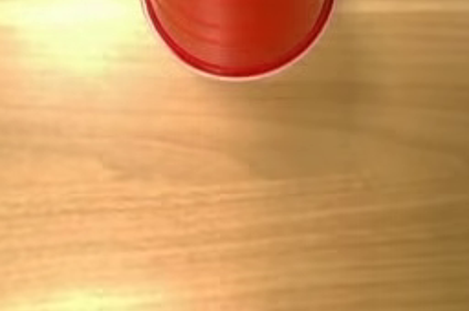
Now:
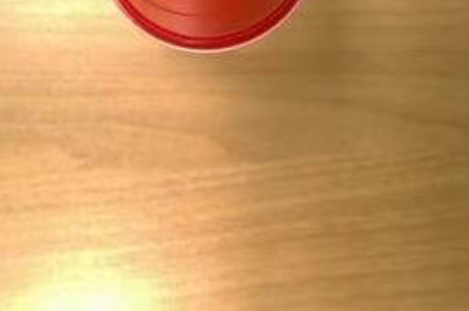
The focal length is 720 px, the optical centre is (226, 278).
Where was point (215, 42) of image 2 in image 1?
[242, 71]
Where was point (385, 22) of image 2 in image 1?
[393, 60]
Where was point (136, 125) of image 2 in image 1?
[168, 142]
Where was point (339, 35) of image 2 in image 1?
[352, 70]
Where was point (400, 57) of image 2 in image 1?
[406, 90]
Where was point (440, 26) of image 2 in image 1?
[442, 65]
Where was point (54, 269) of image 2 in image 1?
[87, 269]
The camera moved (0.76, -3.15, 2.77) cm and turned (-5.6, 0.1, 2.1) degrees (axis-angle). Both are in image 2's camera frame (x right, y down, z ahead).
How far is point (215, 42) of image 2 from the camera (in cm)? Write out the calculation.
Same point in image 1: (242, 71)
Lens distortion: small
Without the rotation = (242, 71) rotated by (5.6, -0.1, -2.1) degrees = (232, -8)
Shift in y = -8 - 42 = -50 px
Pixels from centre = -8 - 278 = -286 px
Depth = (focal length * move down - pixels from centre * move ahead) / shift = (720 * (-3.15) - (-286) * 2.77) / (-50) = (-2268 - (-792.22)) / (-50) = -1475.78 / (-50) = 29.5 cm
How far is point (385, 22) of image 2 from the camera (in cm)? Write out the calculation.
Same point in image 1: (393, 60)
Lens distortion: small
Without the rotation = (393, 60) rotated by (5.6, -0.1, -2.1) degrees = (388, -26)
Shift in y = -26 - 22 = -48 px
Pixels from centre = -26 - 278 = -304 px
Depth = (focal length * move down - pixels from centre * move ahead) / shift = (720 * (-3.15) - (-304) * 2.77) / (-48) = (-2268 - (-842.08)) / (-48) = -1425.92 / (-48) = 29.7 cm
